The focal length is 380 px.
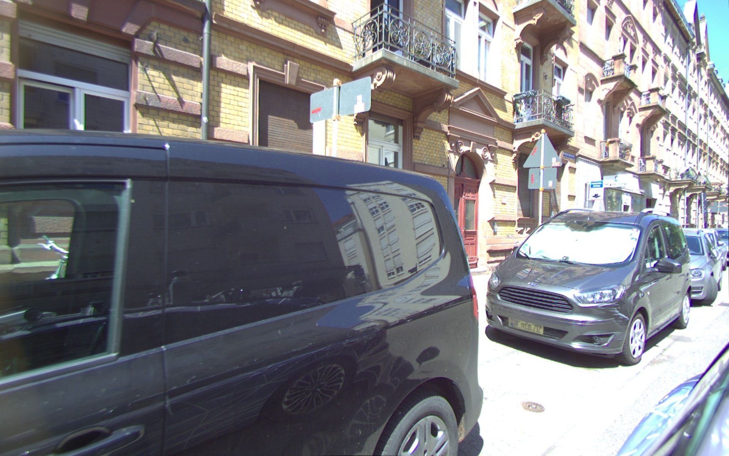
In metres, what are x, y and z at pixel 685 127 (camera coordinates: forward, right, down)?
(28.02, 24.26, -6.87)

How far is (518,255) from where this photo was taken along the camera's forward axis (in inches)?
191

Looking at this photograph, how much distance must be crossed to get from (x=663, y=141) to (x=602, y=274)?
26599mm

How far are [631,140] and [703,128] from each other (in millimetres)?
25367

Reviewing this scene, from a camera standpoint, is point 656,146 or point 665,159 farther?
point 665,159

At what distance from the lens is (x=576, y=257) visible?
4.49 metres

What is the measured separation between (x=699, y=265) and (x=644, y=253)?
4366mm

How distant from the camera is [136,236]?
112 centimetres

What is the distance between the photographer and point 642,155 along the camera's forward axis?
20.9m

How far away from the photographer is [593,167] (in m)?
16.1

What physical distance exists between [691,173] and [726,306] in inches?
942

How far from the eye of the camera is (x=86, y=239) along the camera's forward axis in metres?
1.02

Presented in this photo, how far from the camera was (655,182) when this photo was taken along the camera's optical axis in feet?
74.0

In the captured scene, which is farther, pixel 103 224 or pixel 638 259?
pixel 638 259

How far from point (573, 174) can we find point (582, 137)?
70.2 inches

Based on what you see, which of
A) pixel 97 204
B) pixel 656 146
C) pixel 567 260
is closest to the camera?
pixel 97 204

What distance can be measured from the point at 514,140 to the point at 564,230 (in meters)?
7.36

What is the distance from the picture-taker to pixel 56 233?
3.31 ft

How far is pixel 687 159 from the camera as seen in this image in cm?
2880

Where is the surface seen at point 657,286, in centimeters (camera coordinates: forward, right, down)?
(440, 348, 71)

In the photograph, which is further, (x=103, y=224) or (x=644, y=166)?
(x=644, y=166)

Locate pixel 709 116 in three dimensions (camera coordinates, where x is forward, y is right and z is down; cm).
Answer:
(3510, 3261, -956)

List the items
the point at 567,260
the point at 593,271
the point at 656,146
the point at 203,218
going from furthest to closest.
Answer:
the point at 656,146 > the point at 567,260 > the point at 593,271 > the point at 203,218
